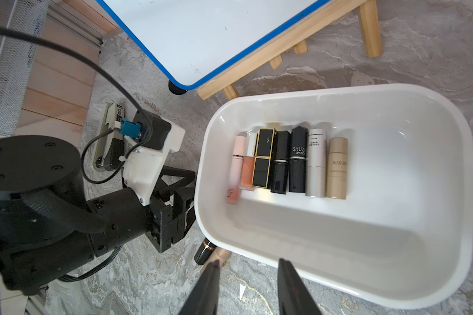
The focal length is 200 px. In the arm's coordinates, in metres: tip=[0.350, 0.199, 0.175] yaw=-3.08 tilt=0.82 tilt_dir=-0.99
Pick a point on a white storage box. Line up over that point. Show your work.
White storage box: at (384, 245)
Where the gripper would land: (261, 274)
Offset right in the picture ≈ 0.063 m
Offset up in the picture ≈ -0.003 m
Picture right, in the arm's axes = (cos(yaw), sin(yaw)) = (cos(-3.08), sin(-3.08)) = (-0.998, -0.062)
Picture up, in the arm's axes = (-sin(yaw), cos(yaw)) = (0.062, -0.998)
Move = offset right × picture right + offset up × picture up = 0.063 × (-0.998, -0.062) + (-0.003) × (0.062, -0.998) = (-0.063, -0.001) m
Target = tip + move = (0.350, 0.199) + (-0.063, -0.001) = (0.287, 0.198) m
Distance to move = √((-0.063)² + (-0.001)²) = 0.063 m
Lined up already (within 0.02 m)? 0.063 ≥ 0.02, so no
